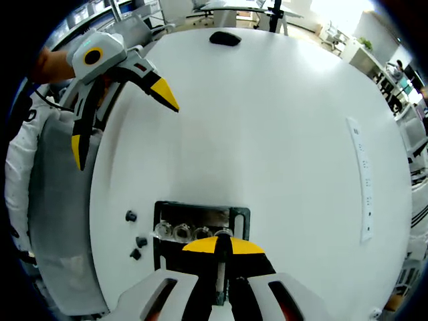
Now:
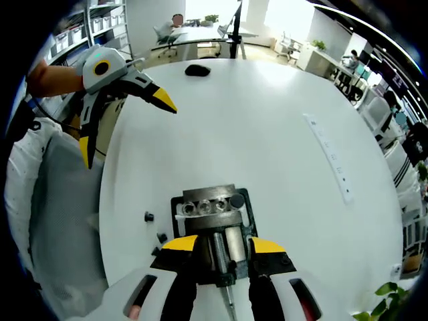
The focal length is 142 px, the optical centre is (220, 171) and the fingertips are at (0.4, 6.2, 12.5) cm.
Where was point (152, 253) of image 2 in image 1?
[130, 255]
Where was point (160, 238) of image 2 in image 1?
[139, 242]
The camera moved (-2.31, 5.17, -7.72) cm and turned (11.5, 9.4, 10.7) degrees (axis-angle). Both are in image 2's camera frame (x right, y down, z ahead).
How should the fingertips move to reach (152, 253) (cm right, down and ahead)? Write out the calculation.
Same point in image 1: (130, 255)
Lens distortion: too large to triangulate
Depth ~ 18.8 cm
Right of the camera ~ -11.4 cm
Down from the camera ~ 13.7 cm
Offset = (right, down, depth) - fingertips = (-11.4, 13.7, 18.8) - (0.4, 6.2, 12.5) = (-11.8, 7.5, 6.3) cm
Between the fingers? no
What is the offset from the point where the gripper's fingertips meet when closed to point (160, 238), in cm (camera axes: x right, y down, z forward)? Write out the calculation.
Same point in image 1: (139, 242)
Lens distortion: too large to triangulate
Depth ~ 20.0 cm
Right of the camera ~ -9.8 cm
Down from the camera ~ 11.0 cm
Offset = (right, down, depth) - fingertips = (-9.8, 11.0, 20.0) - (0.4, 6.2, 12.5) = (-10.2, 4.8, 7.5) cm
Between the fingers? no
